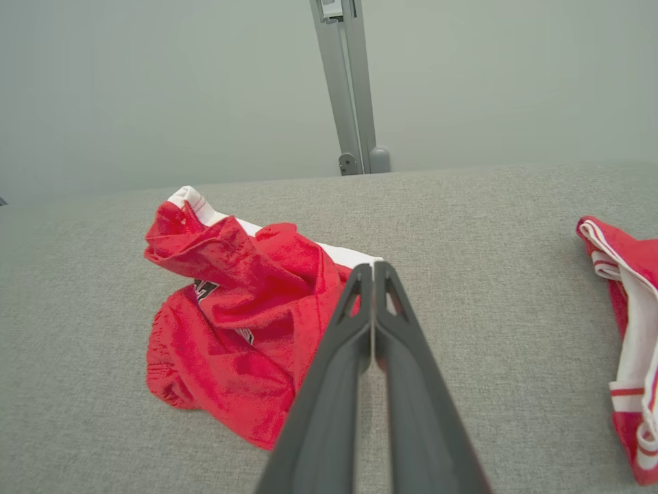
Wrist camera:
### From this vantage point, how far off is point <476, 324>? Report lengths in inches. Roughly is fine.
9 in

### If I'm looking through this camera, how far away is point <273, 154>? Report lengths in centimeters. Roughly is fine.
72 cm

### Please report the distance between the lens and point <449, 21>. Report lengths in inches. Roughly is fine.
20 in

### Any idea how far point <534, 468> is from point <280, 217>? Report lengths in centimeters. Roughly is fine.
29 cm

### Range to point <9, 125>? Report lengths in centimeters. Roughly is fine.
77 cm

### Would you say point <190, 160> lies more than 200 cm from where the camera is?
no

